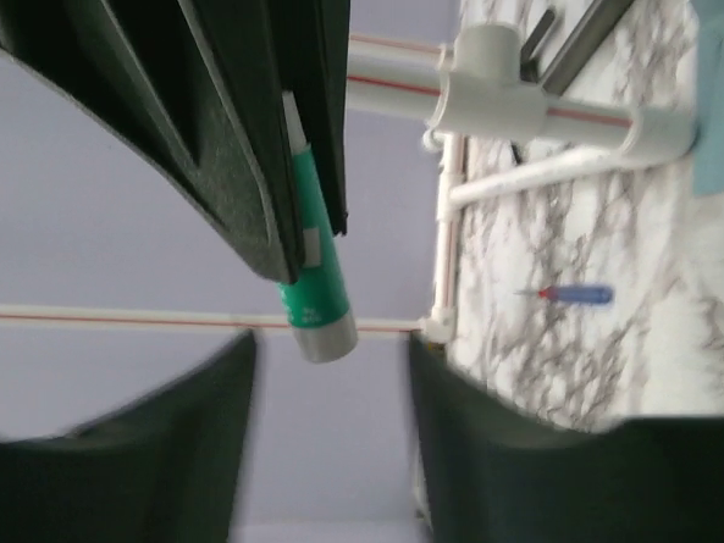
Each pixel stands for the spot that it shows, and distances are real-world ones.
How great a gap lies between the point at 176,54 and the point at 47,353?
0.695 metres

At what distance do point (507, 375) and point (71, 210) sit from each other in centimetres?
59.7

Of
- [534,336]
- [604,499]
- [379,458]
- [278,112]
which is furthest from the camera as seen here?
[379,458]

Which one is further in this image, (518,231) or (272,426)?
(272,426)

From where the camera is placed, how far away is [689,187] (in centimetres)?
31.0

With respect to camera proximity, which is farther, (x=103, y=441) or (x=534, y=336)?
(x=534, y=336)

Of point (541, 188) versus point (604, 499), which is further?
point (541, 188)

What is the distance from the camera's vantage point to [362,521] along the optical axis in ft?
2.545

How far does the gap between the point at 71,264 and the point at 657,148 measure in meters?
0.678

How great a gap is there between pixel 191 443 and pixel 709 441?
6.9 centimetres

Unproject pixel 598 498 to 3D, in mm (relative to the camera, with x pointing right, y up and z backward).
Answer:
(20, -19, -40)

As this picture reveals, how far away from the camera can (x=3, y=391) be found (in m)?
0.637

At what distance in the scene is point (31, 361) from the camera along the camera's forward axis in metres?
0.642

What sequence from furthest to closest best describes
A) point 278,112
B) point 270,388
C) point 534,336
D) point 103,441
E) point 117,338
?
point 270,388, point 117,338, point 534,336, point 278,112, point 103,441

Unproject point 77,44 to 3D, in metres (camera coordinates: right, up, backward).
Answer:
(-0.066, 0.053, -0.110)

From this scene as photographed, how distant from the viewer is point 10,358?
2.087ft

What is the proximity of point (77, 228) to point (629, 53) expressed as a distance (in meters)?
0.662

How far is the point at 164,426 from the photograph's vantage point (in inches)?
2.95

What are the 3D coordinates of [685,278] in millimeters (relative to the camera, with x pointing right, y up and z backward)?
(208, -5, -308)

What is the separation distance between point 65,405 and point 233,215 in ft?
2.282

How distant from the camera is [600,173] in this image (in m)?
0.395

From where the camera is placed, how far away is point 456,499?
0.246ft

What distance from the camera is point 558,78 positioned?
0.435 m
